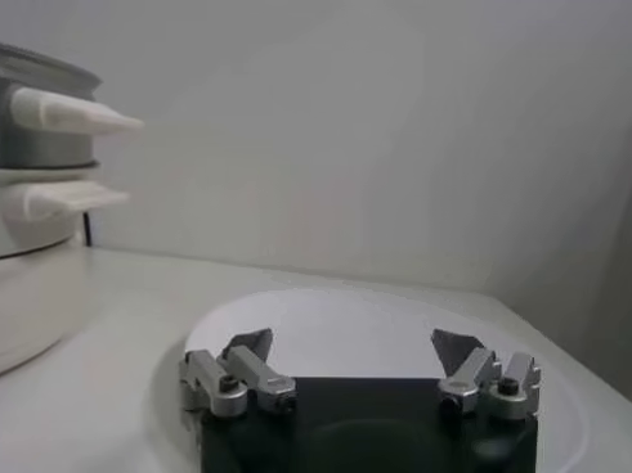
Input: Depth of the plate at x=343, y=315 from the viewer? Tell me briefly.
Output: 0.459 metres or so.
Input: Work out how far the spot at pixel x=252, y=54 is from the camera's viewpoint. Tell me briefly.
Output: Maybe 0.598 metres.
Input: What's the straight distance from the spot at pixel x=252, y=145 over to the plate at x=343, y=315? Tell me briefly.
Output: My estimate is 0.301 metres.
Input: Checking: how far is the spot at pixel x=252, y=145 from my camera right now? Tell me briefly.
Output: 0.625 metres from the camera.
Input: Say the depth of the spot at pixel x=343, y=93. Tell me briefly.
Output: Roughly 0.612 metres.
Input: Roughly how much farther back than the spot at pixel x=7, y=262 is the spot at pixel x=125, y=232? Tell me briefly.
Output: Around 0.356 metres deeper.
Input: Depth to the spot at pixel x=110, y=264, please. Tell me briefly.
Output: It's about 0.584 metres away.
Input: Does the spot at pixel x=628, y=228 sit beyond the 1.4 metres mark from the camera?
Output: No.
